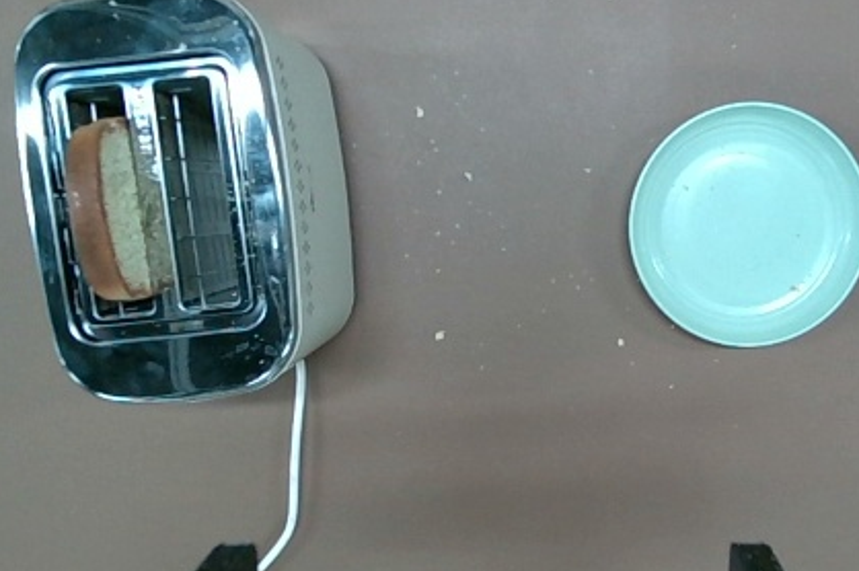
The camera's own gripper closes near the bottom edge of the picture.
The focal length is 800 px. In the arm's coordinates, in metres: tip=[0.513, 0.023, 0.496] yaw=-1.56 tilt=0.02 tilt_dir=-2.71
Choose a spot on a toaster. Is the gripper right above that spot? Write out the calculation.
Toaster: at (305, 208)
Spot straight below the gripper: (531, 271)
Error right in the picture ~ -0.142 m
Error up in the picture ~ 0.061 m
Picture right, in the arm's axes = (cos(yaw), sin(yaw)) = (cos(-1.56), sin(-1.56)) = (0.011, -1.000)
Picture up, in the arm's axes = (-sin(yaw), cos(yaw)) = (1.000, 0.011)
Move = error right * picture right + error up * picture up = -0.142 * (0.011, -1.000) + 0.061 * (1.000, 0.011) = (0.059, 0.143) m
New position = tip + move = (0.513, 0.023) + (0.059, 0.143) = (0.572, 0.166) m
Distance to move = sqrt(0.059**2 + 0.143**2) = 0.155 m
Lined up (within 0.02 m)? 0.155 >= 0.02, so no
